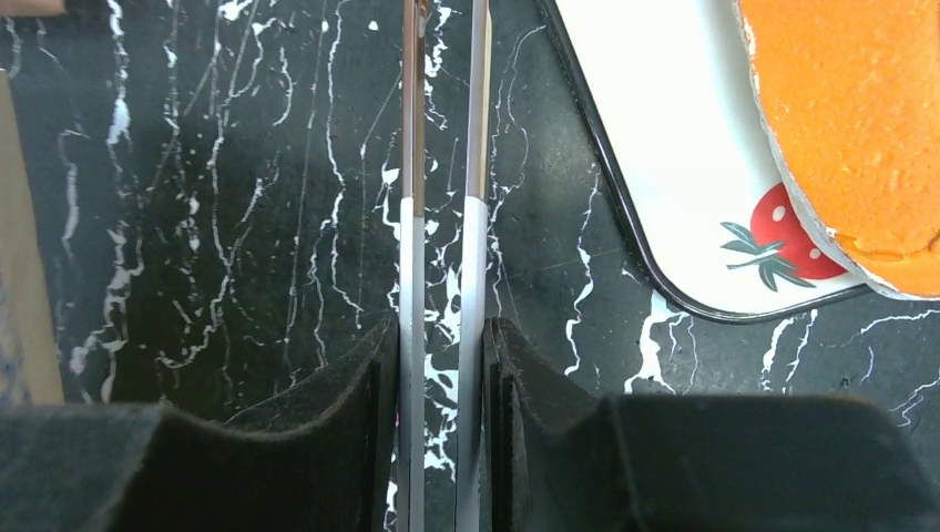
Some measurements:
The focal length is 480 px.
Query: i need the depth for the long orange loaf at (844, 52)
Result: 6.0 inches
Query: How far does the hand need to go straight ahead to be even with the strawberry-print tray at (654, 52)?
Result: 4.8 inches
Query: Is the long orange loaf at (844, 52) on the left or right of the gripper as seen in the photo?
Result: right
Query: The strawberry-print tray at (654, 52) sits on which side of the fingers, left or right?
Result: right
